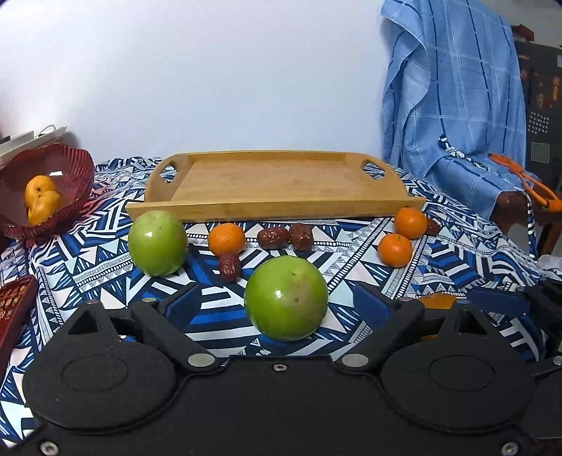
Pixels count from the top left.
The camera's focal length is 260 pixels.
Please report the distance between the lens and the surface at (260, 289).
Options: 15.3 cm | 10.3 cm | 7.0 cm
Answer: 15.3 cm
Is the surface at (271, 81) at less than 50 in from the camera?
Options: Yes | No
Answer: Yes
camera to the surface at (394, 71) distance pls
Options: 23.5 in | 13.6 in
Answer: 23.5 in
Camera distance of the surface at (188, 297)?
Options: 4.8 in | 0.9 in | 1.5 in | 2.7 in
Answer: 4.8 in
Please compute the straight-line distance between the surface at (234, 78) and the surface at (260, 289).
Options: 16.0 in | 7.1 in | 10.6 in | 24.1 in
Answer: 24.1 in
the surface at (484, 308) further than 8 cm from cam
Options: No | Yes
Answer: Yes
